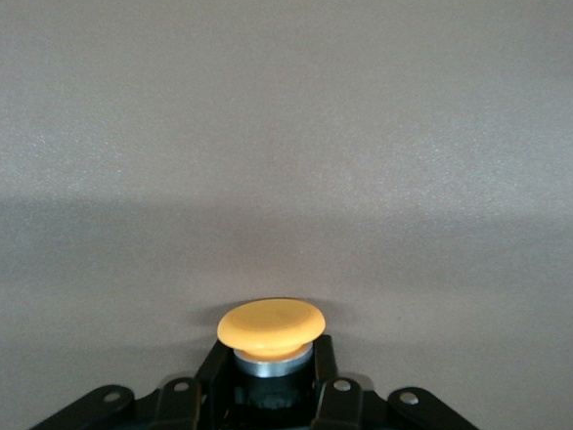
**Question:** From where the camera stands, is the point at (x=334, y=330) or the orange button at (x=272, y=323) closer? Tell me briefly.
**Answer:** The orange button at (x=272, y=323) is closer.

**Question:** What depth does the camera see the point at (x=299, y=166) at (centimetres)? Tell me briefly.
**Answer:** Depth: 15.1 centimetres.

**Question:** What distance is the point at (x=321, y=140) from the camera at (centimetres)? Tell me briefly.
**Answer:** The depth is 15.1 centimetres.

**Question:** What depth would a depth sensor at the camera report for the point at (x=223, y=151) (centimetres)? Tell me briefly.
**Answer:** Close to 14.9 centimetres.

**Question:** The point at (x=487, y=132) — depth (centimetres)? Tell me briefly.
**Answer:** It's 15.5 centimetres away.

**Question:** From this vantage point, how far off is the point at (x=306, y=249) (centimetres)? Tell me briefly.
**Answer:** 15.3 centimetres.

